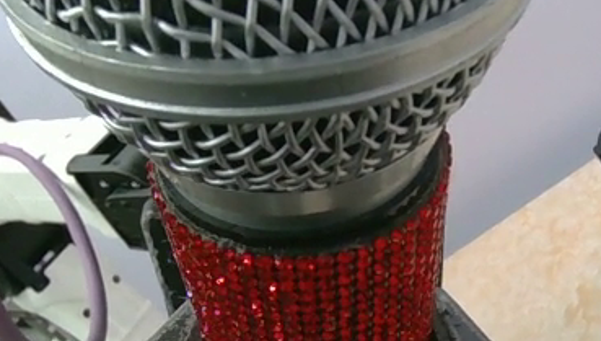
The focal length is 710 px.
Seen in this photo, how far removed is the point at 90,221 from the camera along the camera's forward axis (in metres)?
0.393

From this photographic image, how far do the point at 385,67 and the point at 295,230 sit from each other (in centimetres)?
2.7

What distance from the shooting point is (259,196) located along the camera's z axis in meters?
0.079

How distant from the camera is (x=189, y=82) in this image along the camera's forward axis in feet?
0.210

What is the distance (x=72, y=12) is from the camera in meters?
0.067

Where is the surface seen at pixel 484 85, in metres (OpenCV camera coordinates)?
(0.216, -0.098, 0.814)

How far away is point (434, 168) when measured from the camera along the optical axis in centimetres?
8.8

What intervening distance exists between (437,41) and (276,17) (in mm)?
15

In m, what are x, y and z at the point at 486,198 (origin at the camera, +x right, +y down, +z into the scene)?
(0.233, 0.035, 0.869)

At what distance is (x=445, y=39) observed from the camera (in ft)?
0.212

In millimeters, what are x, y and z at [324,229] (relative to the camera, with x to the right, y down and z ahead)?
(3, 7, 83)

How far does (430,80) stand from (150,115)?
0.088ft

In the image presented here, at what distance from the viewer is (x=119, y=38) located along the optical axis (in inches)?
2.58

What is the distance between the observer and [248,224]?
8.3 centimetres

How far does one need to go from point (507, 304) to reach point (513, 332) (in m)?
0.044

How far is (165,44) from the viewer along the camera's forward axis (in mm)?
64
